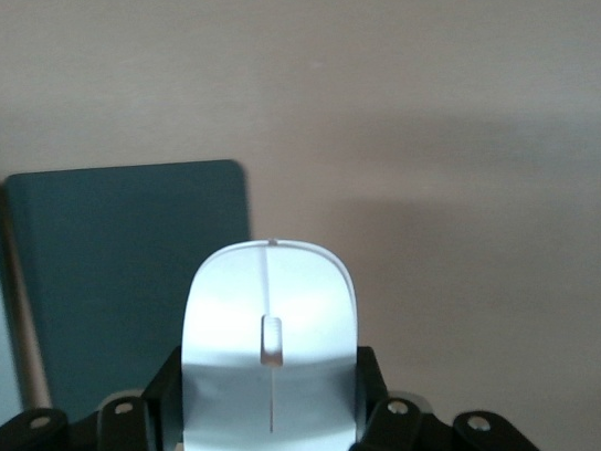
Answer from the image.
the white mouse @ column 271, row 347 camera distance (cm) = 13.4
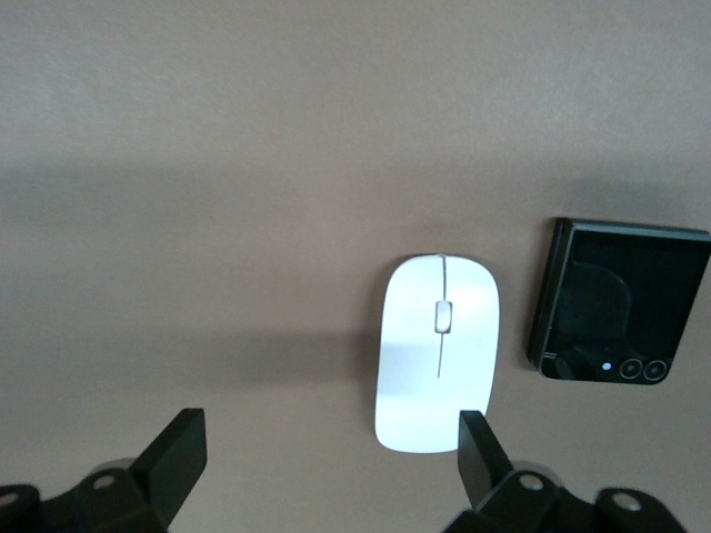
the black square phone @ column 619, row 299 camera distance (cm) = 20.9
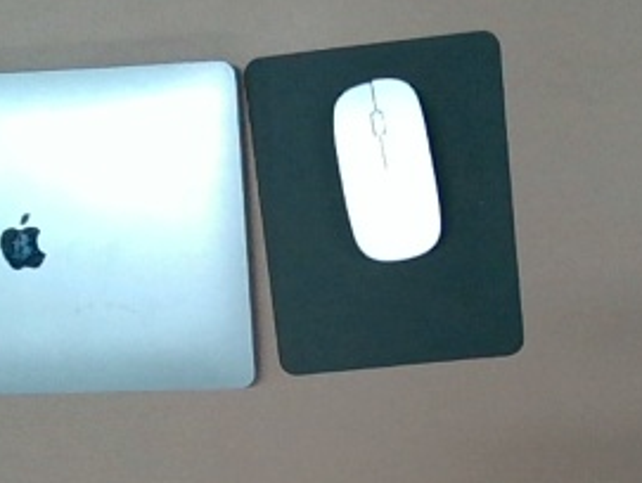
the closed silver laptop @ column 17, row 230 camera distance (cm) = 63.0
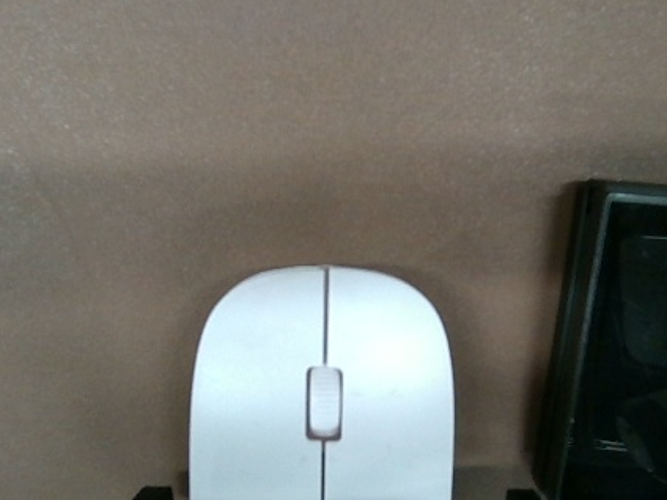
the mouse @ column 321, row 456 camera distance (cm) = 12.5
